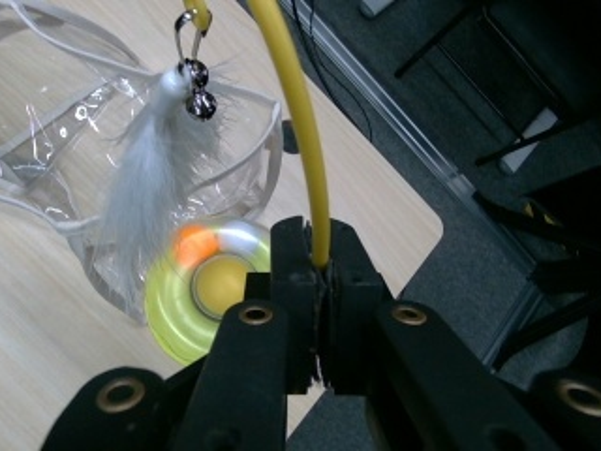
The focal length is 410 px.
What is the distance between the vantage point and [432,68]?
1513 millimetres

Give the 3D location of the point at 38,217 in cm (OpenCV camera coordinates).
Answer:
(-28.2, -0.9, 42.0)

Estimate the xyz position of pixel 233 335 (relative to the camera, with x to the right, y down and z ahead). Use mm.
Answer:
(-11, 18, 67)

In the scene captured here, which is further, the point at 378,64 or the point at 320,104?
the point at 378,64

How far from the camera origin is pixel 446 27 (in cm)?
121.2

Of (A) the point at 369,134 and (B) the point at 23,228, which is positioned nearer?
(B) the point at 23,228

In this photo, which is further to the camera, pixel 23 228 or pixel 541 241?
pixel 541 241

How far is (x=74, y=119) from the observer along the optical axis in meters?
0.453

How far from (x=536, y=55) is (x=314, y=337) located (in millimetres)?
1275

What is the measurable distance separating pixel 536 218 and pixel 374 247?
1067 millimetres

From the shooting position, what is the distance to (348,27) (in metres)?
1.426

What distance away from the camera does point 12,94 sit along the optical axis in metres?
0.434

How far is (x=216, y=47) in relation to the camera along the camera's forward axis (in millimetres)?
535

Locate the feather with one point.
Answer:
(149, 185)

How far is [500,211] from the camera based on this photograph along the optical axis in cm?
144.3

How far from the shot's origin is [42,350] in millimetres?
400

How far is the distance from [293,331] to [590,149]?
204.6cm

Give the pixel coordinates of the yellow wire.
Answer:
(303, 141)

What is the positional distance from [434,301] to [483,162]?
0.531 m
